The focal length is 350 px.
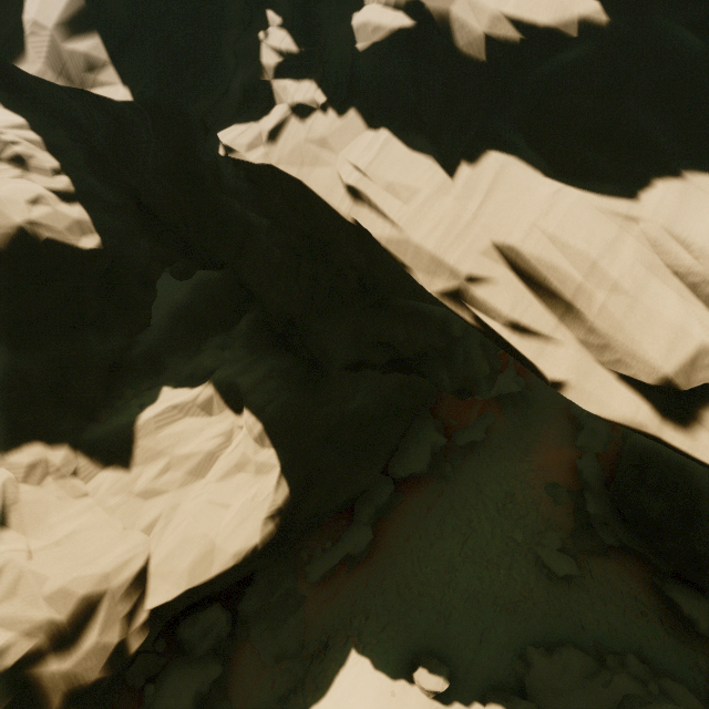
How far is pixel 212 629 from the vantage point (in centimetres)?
1187

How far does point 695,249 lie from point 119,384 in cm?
1634

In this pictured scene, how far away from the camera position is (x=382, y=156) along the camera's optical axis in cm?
896

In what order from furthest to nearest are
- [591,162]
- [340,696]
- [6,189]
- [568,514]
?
[568,514] → [340,696] → [6,189] → [591,162]

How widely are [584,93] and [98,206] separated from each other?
15.4 meters

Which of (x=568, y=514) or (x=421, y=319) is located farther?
(x=568, y=514)

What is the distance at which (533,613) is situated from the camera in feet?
49.1

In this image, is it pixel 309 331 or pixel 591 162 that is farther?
pixel 309 331

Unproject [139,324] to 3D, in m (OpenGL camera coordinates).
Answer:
(-8.76, 1.24, -14.41)

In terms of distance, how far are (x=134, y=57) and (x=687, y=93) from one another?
16221mm

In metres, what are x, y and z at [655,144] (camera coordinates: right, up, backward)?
(6.21, 4.34, -7.32)

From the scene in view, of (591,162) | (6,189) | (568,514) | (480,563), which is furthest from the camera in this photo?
(568,514)

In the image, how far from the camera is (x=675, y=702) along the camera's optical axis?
12.4 meters

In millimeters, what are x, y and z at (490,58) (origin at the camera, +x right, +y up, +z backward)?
(2929, 6397, -7652)

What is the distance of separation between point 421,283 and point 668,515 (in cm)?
1740

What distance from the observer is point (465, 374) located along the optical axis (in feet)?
42.3

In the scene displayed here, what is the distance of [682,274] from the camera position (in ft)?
21.1

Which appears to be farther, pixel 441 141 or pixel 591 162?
pixel 441 141

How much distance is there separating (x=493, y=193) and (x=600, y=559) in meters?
18.4

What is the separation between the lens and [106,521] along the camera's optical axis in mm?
10789

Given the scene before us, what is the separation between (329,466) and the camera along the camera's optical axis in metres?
14.2

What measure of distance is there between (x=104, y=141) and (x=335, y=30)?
977 centimetres

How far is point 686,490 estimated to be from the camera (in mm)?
15930
